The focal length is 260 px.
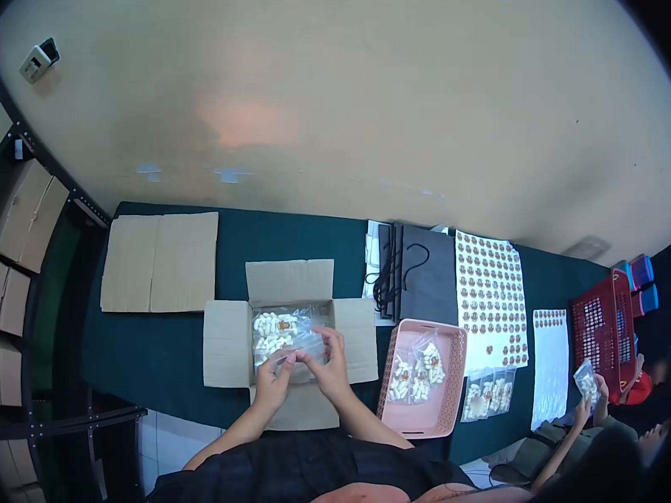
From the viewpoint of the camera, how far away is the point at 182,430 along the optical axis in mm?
991

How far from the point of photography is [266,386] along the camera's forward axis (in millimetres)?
372

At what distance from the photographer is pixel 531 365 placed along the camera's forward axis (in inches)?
27.05

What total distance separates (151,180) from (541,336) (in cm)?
147.8

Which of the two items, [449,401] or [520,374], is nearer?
[449,401]

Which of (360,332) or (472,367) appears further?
(472,367)

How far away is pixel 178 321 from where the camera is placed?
0.549 meters

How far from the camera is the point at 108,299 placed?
0.523 meters

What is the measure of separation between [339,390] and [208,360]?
291 millimetres

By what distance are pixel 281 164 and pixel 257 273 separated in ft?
0.895

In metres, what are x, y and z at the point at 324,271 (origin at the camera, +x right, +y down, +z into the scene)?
(-0.025, 0.043, 0.560)

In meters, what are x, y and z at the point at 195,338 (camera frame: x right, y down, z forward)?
(-0.332, 0.210, 0.524)

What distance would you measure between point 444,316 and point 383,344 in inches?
7.90

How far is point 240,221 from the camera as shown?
73.4 centimetres

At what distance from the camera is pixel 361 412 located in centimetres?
37.7

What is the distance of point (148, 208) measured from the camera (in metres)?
0.679

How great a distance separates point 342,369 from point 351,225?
1.602ft

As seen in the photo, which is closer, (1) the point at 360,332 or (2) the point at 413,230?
(1) the point at 360,332

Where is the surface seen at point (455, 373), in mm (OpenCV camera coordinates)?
(354, 350, 626)

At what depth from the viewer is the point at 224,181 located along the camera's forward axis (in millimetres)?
632

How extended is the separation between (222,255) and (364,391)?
541 mm
